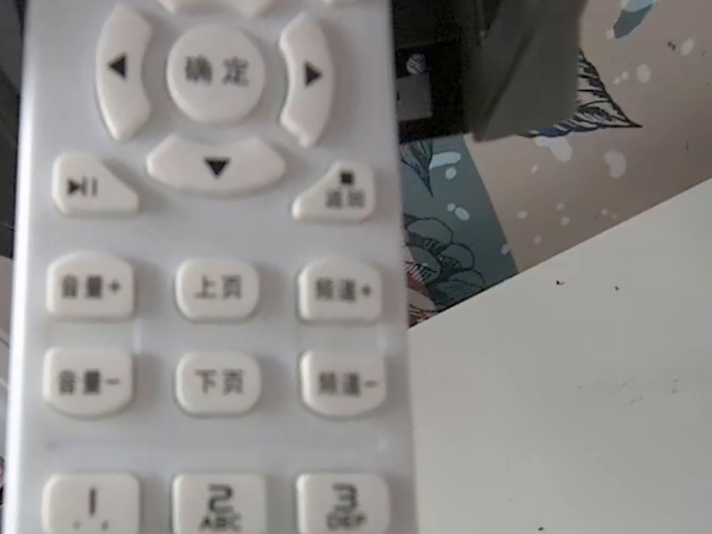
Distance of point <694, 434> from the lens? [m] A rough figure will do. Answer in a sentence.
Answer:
From the lens, point <694, 434> is about 0.50 m away.
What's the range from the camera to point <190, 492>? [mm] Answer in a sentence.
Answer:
Point <190, 492> sits 77 mm from the camera.
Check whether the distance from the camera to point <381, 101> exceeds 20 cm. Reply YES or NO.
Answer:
NO.
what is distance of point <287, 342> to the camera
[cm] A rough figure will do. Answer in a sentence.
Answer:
The distance from the camera to point <287, 342> is 8 cm.
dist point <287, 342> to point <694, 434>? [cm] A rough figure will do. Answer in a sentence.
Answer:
Measured in 3D, the distance from point <287, 342> to point <694, 434> is 48 cm.
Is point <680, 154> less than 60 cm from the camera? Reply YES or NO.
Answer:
NO.
